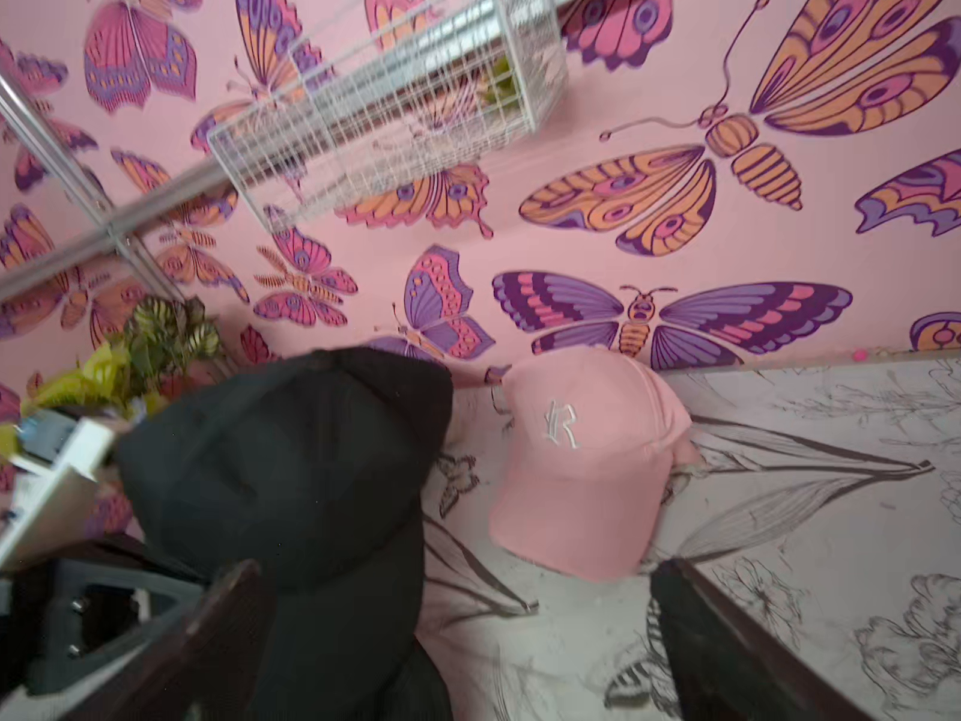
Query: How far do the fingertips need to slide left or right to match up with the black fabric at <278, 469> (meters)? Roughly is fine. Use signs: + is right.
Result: -0.09
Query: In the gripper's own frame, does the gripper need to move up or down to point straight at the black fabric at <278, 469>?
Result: down
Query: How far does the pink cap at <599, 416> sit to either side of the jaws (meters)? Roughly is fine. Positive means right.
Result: 0.13
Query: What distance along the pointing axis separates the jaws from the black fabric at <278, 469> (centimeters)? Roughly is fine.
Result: 10
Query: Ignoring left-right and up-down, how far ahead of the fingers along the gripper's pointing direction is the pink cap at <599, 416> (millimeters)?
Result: 246
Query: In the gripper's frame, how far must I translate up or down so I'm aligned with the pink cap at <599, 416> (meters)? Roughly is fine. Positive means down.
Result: 0.13
